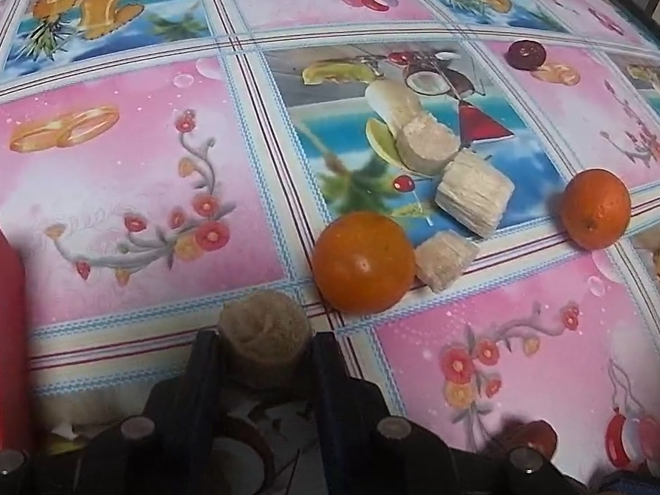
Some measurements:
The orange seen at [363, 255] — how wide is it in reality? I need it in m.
0.03 m
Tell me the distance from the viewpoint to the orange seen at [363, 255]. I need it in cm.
12 cm
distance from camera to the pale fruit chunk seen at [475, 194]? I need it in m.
0.14 m
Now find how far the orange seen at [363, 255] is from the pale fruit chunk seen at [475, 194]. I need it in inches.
2 in
